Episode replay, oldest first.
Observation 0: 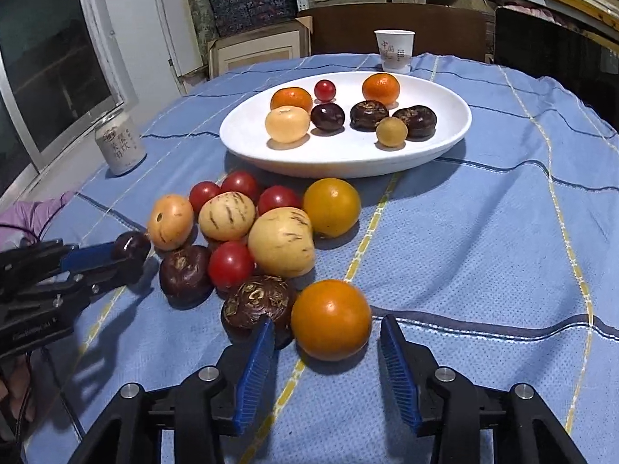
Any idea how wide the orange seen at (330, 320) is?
3.7 centimeters.
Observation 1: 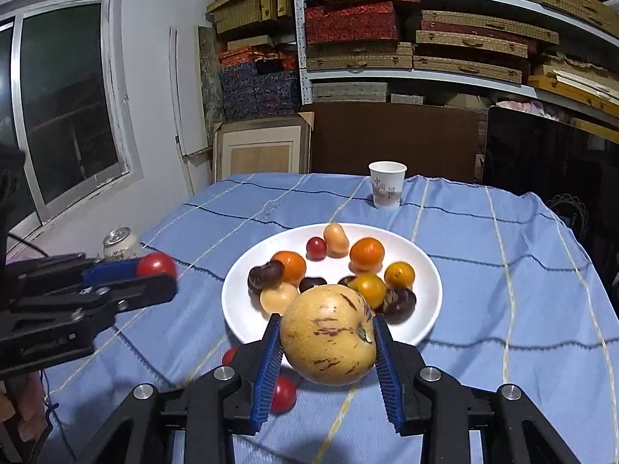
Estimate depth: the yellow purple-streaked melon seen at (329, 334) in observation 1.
9.7 centimeters.
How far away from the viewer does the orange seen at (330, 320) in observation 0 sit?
11.3 centimeters.
